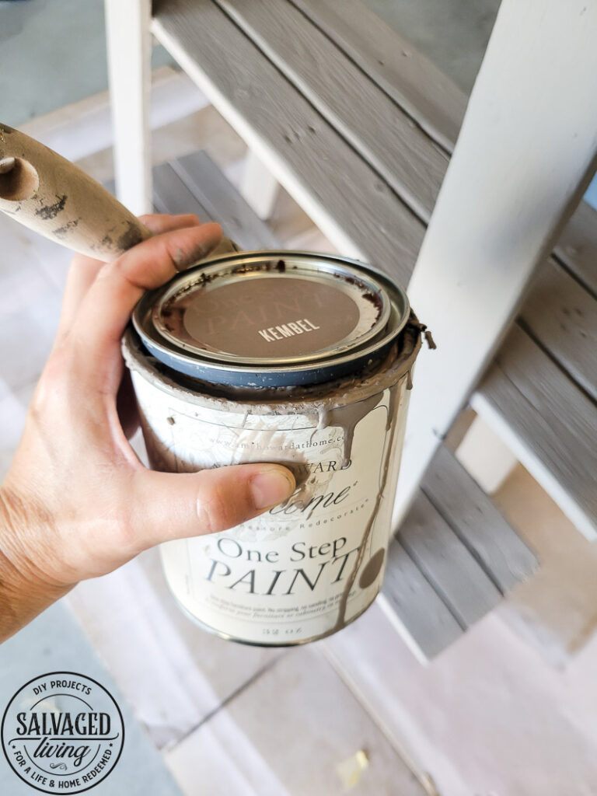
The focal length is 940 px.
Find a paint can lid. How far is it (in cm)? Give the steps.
Position in the image: (271, 318)
Endpoints: (135, 325), (407, 312)
Size in pixels = sqrt((407 - 135)**2 + (325 - 312)**2) = 272 px
Physical size ~ 9.6 cm
Depth = focal length * physical size / size in pixels = 940 * 9.6 / 272 = 33.2 cm
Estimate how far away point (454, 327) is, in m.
0.405
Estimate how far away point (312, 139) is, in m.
0.452
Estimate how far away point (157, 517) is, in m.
0.341
